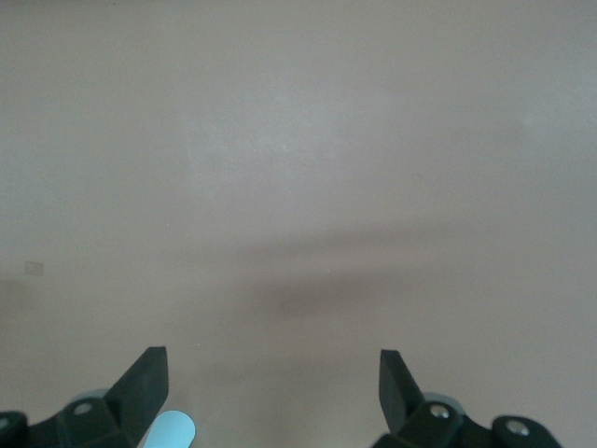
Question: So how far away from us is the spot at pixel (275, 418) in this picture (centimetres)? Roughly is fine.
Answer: 63 centimetres.

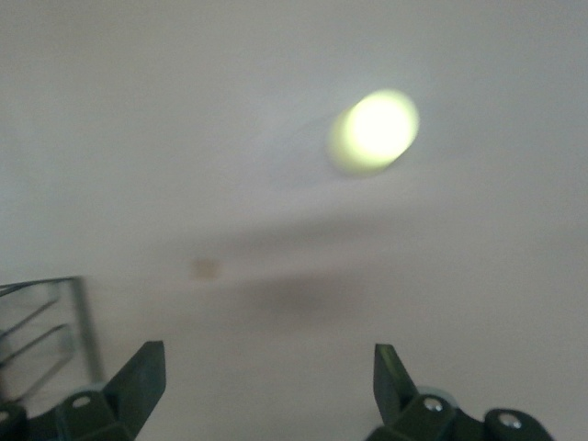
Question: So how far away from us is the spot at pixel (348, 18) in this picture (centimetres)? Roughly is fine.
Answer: 36 centimetres.

